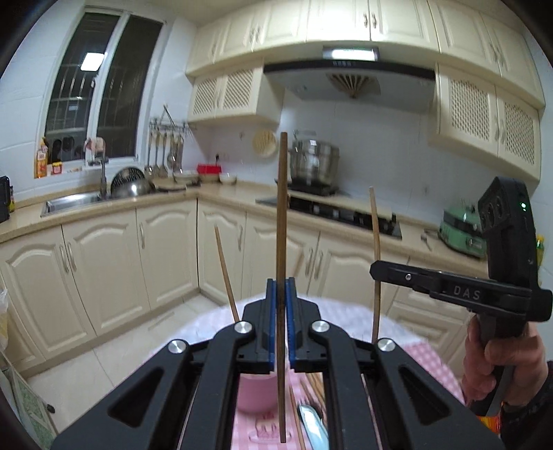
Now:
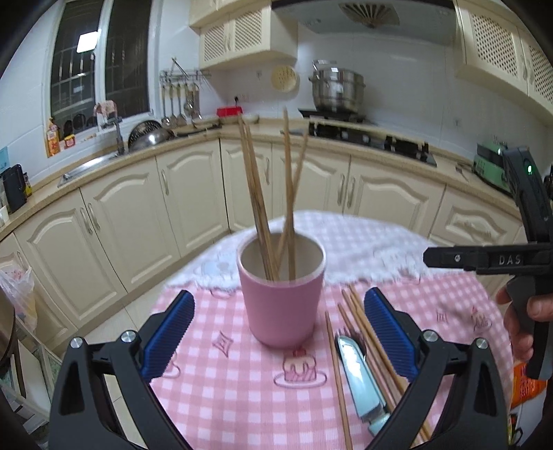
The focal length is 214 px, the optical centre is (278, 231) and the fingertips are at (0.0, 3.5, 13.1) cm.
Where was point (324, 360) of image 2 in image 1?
[288, 422]
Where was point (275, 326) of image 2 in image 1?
[249, 395]
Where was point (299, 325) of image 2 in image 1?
[268, 396]
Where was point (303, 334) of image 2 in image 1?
[271, 403]
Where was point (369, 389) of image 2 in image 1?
[326, 443]
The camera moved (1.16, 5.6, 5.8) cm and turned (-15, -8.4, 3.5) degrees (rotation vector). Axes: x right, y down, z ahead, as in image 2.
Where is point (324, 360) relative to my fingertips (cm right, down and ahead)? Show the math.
Same point in image 1: (288, 422)
Lens distortion: too large to triangulate
Depth by eye: about 20.1 cm
Right of the camera: about 5.0 cm
Down from the camera: about 14.2 cm
From the fingertips = (right, down, depth) - fingertips = (5.0, 14.2, 20.1) - (0.0, 3.5, 13.1) = (5.0, 10.7, 7.0) cm
Between the fingers? no
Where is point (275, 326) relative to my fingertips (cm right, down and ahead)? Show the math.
Same point in image 1: (249, 395)
Lens distortion: too large to triangulate
Depth by eye: about 19.0 cm
Right of the camera: about -0.3 cm
Down from the camera: about 9.0 cm
From the fingertips = (right, down, depth) - fingertips = (-0.3, 9.0, 19.0) - (0.0, 3.5, 13.1) = (-0.3, 5.5, 5.9) cm
Between the fingers? no
